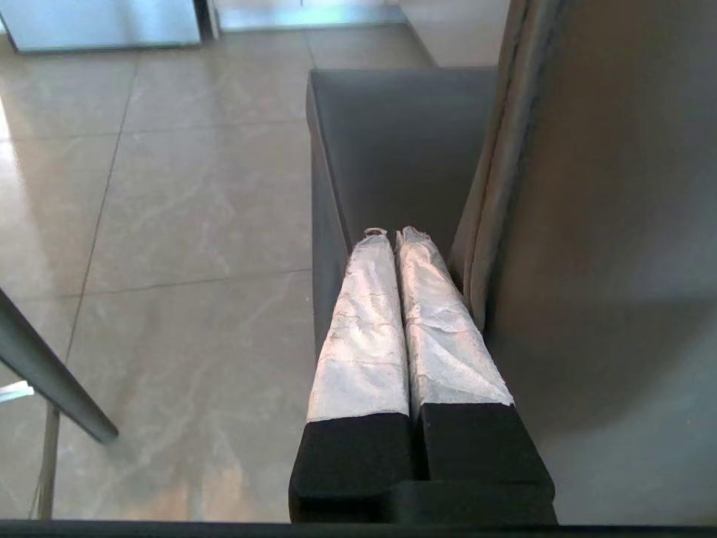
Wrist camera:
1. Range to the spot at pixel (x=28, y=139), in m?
Approximately 1.278 m.
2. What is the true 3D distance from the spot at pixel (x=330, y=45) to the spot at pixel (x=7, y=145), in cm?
Approximately 109.2 cm.
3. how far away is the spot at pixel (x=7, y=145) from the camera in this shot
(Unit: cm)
Approximately 125.7 cm.
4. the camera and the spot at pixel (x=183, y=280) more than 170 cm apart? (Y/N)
N.
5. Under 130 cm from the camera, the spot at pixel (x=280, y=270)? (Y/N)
Y.
